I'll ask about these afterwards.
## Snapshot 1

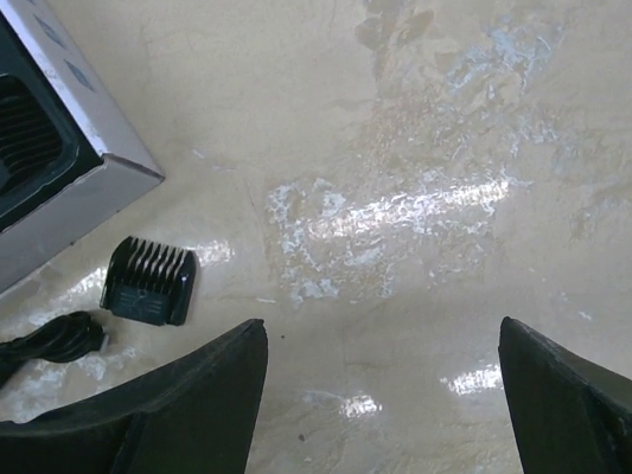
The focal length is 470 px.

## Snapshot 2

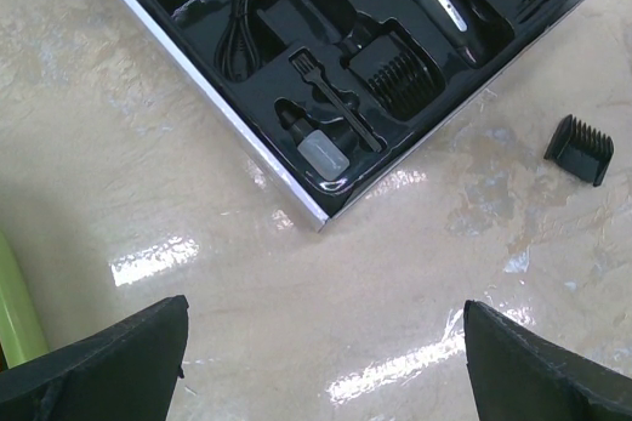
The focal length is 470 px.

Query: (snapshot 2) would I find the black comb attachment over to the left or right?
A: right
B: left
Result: A: right
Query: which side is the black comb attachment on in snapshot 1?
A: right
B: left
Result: B: left
